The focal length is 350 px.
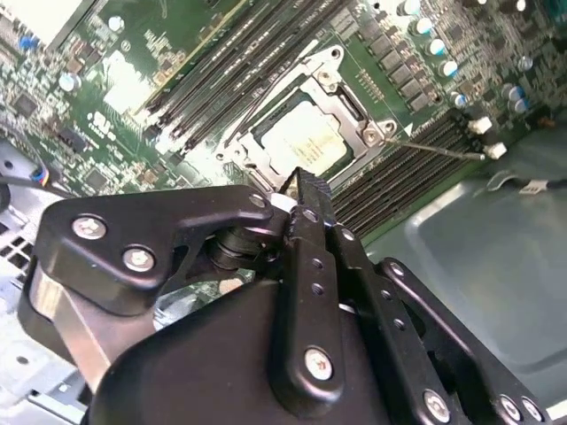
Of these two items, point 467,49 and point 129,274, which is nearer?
point 129,274

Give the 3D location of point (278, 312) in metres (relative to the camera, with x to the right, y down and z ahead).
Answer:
(-0.001, 0.023, 0.080)

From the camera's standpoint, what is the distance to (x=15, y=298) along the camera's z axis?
23.2 cm

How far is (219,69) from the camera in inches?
8.08

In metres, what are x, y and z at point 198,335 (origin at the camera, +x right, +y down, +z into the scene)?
(-0.016, 0.024, 0.067)

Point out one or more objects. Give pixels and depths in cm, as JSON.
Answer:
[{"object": "thin metal bar", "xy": [438, 150], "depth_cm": 22.6}]

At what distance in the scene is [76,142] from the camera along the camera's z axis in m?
0.227

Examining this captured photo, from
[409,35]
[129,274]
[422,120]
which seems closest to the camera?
[129,274]

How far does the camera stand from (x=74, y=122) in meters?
0.221

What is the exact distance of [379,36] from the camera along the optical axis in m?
0.198

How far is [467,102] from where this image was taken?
0.715ft

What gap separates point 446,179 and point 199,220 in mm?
200

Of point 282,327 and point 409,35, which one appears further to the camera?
point 409,35

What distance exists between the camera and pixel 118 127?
0.731 ft

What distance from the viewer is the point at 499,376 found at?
0.300ft

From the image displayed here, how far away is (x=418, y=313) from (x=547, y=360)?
0.224 ft

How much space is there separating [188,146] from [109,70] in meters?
0.063

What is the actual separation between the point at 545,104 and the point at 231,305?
0.243m
